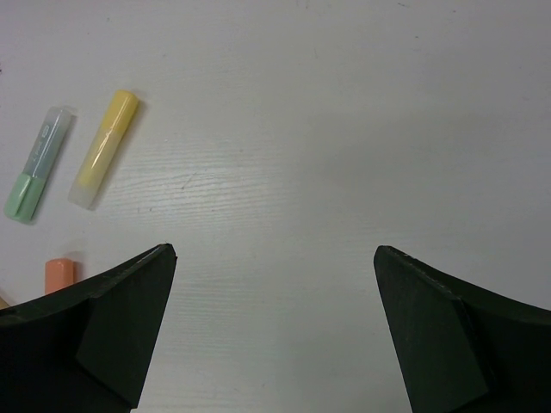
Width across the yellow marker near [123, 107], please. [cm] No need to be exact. 2 centimeters
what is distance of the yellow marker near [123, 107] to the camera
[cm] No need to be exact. 32 centimeters
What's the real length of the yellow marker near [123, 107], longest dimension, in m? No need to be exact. 0.12 meters
